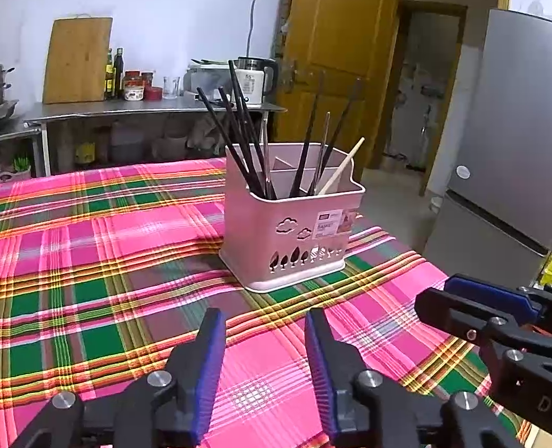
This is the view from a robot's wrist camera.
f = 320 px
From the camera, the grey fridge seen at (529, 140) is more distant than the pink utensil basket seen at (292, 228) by 48.2 cm.
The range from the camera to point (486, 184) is 100.1 cm.
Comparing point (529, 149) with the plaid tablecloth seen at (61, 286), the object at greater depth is point (529, 149).
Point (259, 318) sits 31.5 cm from the camera.
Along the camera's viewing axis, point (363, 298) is 36.7 cm out.
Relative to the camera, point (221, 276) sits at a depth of 36.4 cm.
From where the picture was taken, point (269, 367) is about 26.3 cm away.
